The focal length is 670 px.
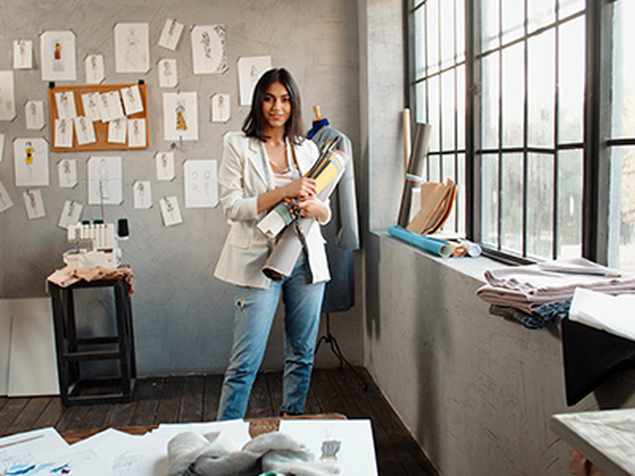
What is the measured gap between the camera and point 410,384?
3215 mm

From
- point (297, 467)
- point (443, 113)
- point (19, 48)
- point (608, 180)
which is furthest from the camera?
point (19, 48)

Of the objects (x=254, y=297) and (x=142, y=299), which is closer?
(x=254, y=297)

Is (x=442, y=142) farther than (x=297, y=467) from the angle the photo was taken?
Yes

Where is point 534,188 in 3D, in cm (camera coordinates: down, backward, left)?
(-18, -240, -76)

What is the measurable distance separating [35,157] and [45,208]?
1.03 feet

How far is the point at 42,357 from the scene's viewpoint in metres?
3.97

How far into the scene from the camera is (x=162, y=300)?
422cm

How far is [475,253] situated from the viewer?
2.75m

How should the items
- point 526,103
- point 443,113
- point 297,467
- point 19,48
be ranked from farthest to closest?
point 19,48 → point 443,113 → point 526,103 → point 297,467

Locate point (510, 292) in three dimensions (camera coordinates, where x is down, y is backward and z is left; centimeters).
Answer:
(14, -177, -50)

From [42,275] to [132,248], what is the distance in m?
0.59

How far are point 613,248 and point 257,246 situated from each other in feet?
4.43

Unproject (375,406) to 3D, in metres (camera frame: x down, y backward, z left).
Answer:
(0.90, -3.61, -0.31)

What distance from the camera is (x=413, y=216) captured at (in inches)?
140

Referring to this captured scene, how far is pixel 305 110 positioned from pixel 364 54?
49 cm

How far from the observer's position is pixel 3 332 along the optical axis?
4.02m

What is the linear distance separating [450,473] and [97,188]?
2.65m

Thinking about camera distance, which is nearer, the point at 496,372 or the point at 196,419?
the point at 496,372

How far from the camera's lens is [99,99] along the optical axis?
4.01 m

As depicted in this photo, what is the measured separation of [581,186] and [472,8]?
1122mm

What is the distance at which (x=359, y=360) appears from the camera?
438 centimetres

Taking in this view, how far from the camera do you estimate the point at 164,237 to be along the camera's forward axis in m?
4.17
